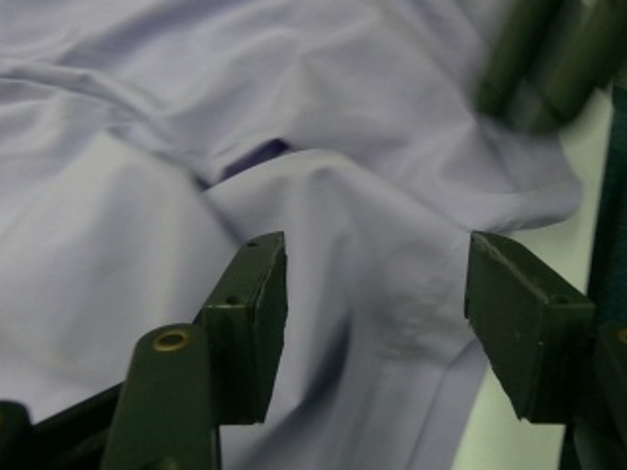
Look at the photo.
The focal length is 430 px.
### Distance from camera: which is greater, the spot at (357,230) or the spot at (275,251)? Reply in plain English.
Checking the spot at (357,230) against the spot at (275,251), the farther from the camera turns out to be the spot at (357,230).

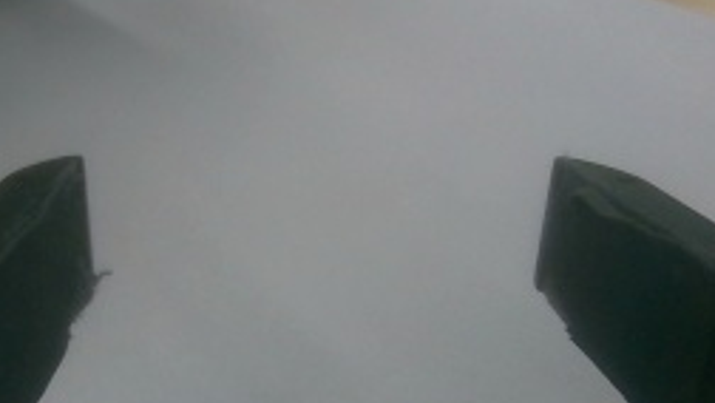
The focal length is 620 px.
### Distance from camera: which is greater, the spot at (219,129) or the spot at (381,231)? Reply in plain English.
Checking the spot at (219,129) against the spot at (381,231), the farther from the camera turns out to be the spot at (219,129).

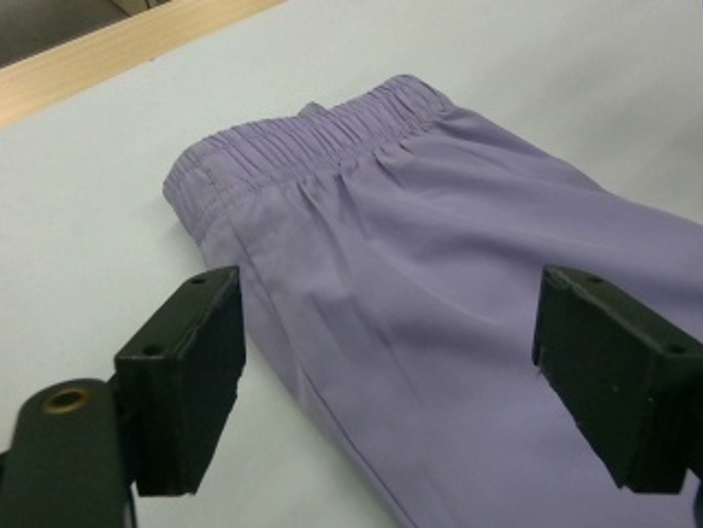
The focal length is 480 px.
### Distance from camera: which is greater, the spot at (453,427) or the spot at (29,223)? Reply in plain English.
Checking the spot at (453,427) against the spot at (29,223), the farther from the camera turns out to be the spot at (29,223).

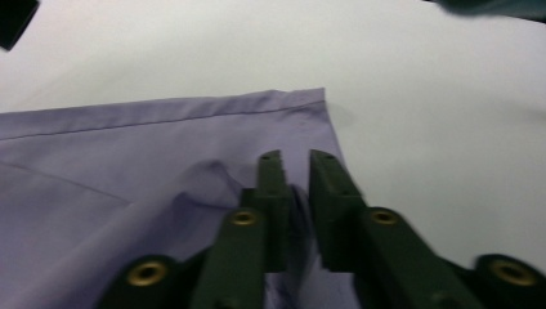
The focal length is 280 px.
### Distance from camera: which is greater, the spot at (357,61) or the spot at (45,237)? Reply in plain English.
Checking the spot at (357,61) against the spot at (45,237), the farther from the camera turns out to be the spot at (357,61).

